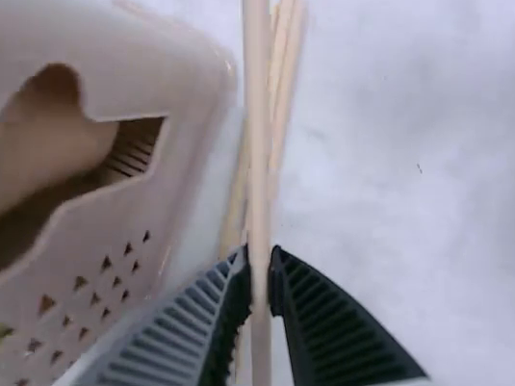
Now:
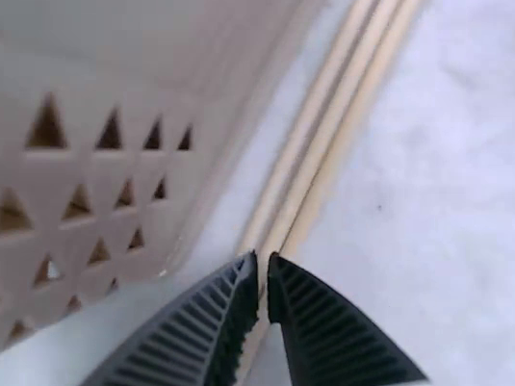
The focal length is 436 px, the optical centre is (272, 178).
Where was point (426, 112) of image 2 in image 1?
[306, 159]
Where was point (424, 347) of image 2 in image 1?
hidden
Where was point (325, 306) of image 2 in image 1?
on the gripper
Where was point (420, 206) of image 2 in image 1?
[315, 218]
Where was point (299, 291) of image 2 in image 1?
on the gripper
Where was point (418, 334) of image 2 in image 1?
hidden
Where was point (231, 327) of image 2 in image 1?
on the gripper
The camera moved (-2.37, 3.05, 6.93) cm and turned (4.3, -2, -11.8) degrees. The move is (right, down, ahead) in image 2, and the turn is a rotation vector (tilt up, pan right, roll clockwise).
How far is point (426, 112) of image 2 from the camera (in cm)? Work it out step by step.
In image 1: (306, 159)
Lens distortion: small
Without the rotation = (306, 159) rotated by (-4.3, 2, 11.8) degrees = (321, 200)
Shift in x = 321 - 426 = -105 px
Pixels from centre = 321 - 272 = 49 px
Depth = (focal length * move right - pixels from centre * move ahead) / shift = (436 * (-2.37) - 49 * 6.93) / (-105) = (-1033.32 - 339.57) / (-105) = -1372.89 / (-105) = 13.1 cm
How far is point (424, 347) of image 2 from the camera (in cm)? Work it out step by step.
In image 1: hidden, so can't triangulate
Depth ≈ 13.7 cm
